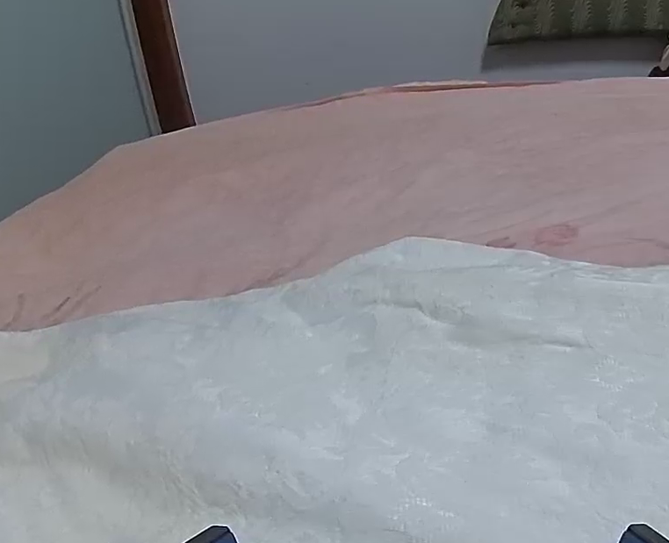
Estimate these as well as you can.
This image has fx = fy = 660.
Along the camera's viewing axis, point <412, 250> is 263 mm out.
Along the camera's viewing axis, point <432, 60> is 1497 mm out.
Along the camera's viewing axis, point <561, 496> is 149 mm out.
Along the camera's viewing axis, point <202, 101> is 1672 mm out.
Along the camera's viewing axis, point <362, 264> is 263 mm out.
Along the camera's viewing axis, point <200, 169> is 539 mm out.
